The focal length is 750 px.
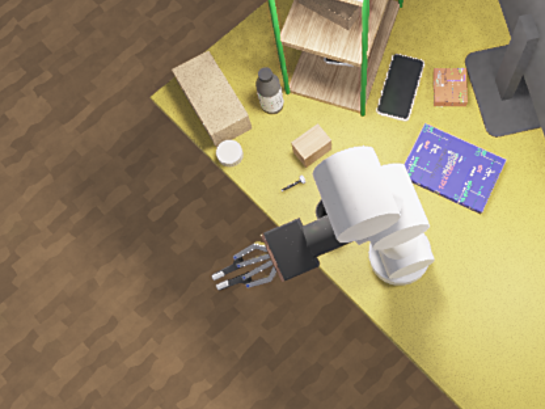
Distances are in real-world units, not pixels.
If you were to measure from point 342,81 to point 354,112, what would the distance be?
2.97 inches

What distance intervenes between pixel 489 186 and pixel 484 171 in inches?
1.50

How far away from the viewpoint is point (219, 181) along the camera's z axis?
259.8 centimetres

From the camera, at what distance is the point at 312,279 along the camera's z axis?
8.067 ft

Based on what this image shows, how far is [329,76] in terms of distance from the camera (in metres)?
1.726

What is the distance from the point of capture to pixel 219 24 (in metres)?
2.789

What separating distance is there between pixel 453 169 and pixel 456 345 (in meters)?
0.384

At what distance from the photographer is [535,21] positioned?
142.7 centimetres

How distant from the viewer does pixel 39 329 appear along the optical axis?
8.212ft

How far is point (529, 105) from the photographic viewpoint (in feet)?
5.446

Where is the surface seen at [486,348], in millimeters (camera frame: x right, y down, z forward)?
(445, 299, 1515)

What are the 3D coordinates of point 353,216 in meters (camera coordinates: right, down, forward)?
(0.114, 0.018, 1.049)

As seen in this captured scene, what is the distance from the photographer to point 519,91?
5.490ft

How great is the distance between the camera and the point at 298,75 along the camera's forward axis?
173.5 centimetres

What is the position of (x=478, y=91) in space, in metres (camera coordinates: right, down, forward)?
(0.474, -0.262, 1.684)
